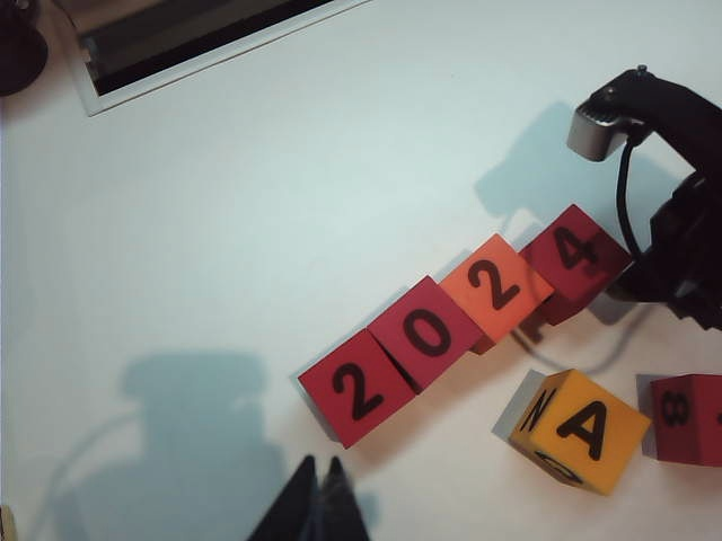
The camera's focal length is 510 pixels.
In relation to the yellow cube at pixel <578, 431>, is the pinkish-red block at pixel <354, 386> right or left in the image? -> Left.
Quick one: the orange block at pixel <494, 286> narrower than 35 millimetres? -> No.
Would a person carrying the orange block at pixel <494, 286> over to the pinkish-red block at pixel <354, 386> have to move it toward the right or the left side of the photo? -> Left.
Compared with the yellow cube at pixel <578, 431>, is the orange block at pixel <494, 286> down or up in the picture? -> Up.
The orange block at pixel <494, 286> won't move. To reach it, does the pinkish-red block at pixel <354, 386> go up or down in the image? -> Up.
Would the pinkish-red block at pixel <354, 386> be too wide for fingers opened to 26 millimetres? -> Yes.
